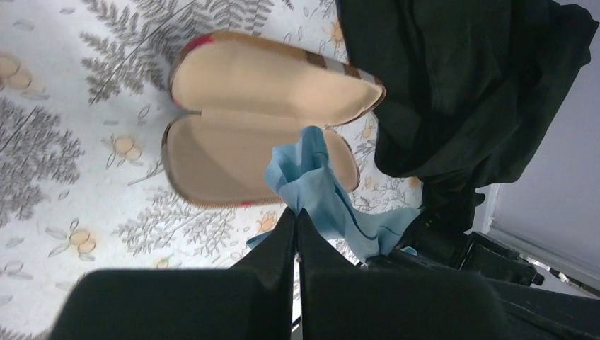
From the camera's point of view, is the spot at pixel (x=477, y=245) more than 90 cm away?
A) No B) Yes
A) No
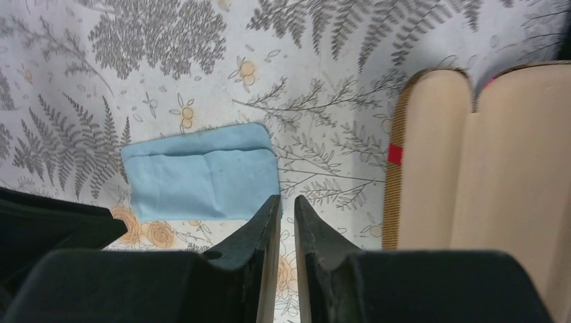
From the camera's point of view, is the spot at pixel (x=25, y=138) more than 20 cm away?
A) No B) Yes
B) Yes
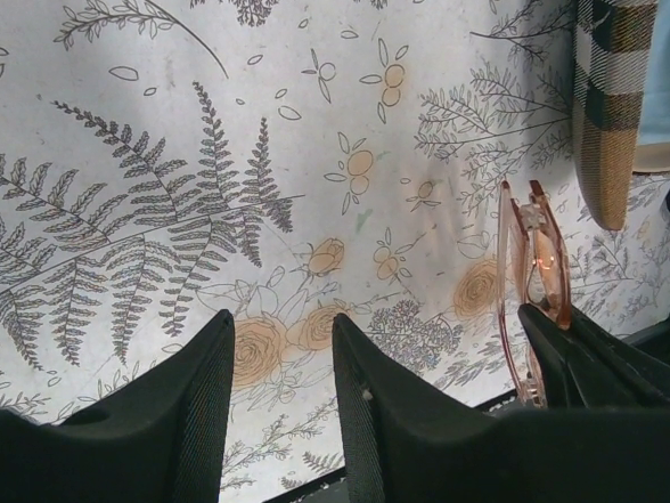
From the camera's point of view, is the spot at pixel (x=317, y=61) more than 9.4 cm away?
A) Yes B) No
A) Yes
